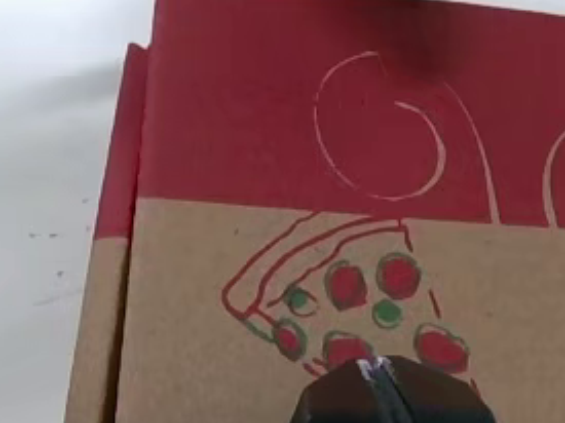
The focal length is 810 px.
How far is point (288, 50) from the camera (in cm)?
13.4
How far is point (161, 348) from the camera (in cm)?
10.6
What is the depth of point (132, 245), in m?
0.114
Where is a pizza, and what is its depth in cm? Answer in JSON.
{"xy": [337, 290], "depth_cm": 11.4}
